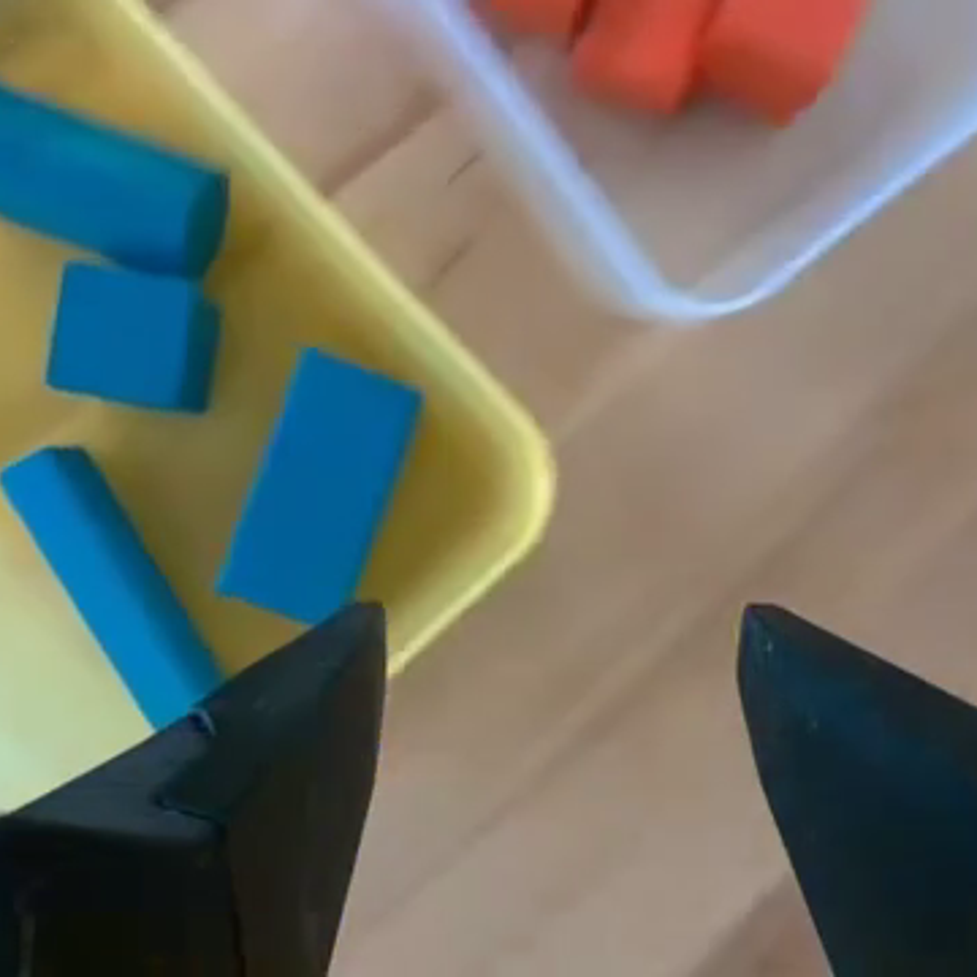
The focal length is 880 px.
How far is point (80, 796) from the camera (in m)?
0.061
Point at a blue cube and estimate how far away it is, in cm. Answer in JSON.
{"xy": [139, 324], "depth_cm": 19.6}
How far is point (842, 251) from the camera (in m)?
0.232
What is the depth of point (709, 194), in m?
0.228
